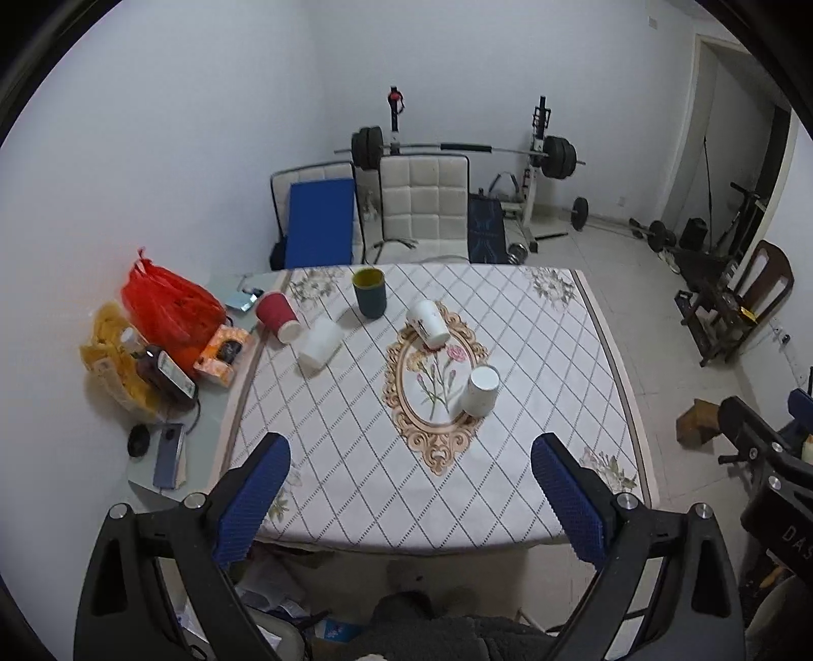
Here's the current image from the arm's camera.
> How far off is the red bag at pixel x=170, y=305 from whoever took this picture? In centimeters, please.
57.3 centimeters
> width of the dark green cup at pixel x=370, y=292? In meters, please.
0.070 meters
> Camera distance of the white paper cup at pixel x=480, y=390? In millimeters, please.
515 millimeters
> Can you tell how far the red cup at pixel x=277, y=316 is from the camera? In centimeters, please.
67.3 centimeters
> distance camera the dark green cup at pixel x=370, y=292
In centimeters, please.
67.1 centimeters
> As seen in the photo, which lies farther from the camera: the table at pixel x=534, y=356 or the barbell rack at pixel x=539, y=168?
the barbell rack
